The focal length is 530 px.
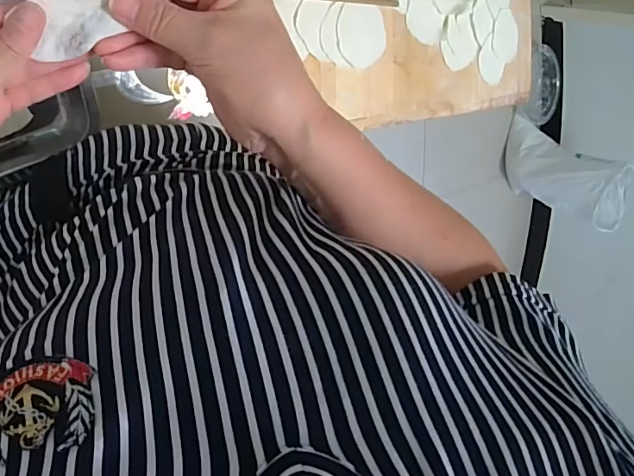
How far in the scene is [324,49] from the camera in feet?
1.970

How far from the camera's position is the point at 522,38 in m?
0.825

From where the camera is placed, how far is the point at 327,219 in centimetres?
34.9

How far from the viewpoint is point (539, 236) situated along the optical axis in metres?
2.620

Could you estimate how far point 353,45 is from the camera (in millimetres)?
624

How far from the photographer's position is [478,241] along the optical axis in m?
0.385

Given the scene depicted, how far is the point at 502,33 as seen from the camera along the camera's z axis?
0.786 metres

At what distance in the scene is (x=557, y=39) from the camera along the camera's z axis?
2154 millimetres
